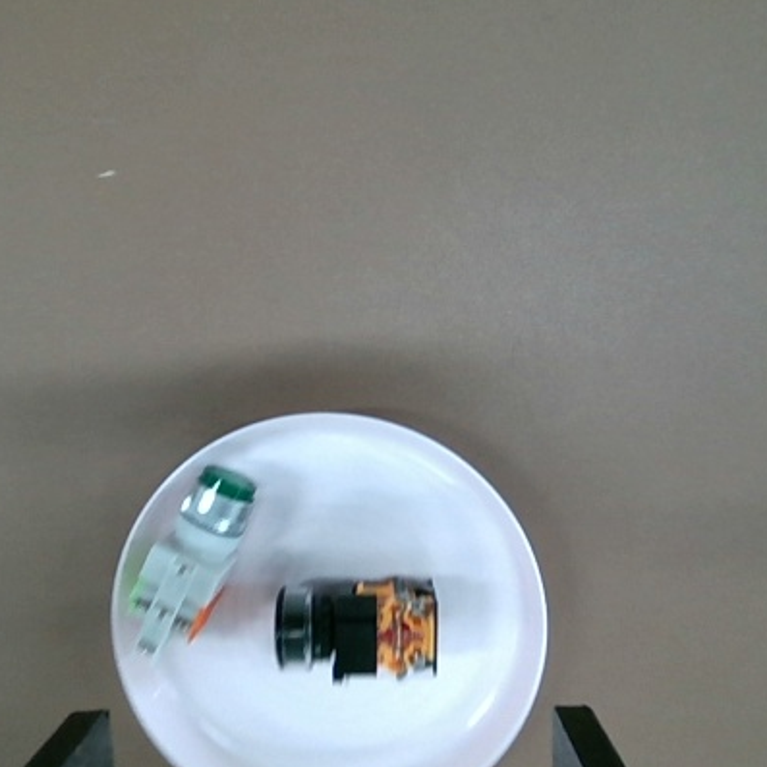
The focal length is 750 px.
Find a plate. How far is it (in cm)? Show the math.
Pixel: (362, 499)
Edges: (113, 623), (545, 623)
Span in pixels = 545 - 113 = 432 px
Physical span ≈ 18.3 cm
Depth = focal length × physical span / span in pixels = 750 × 18.3 / 432 = 31.8 cm
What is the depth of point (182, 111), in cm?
30.5
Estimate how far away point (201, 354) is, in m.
0.32
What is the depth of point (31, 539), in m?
0.33
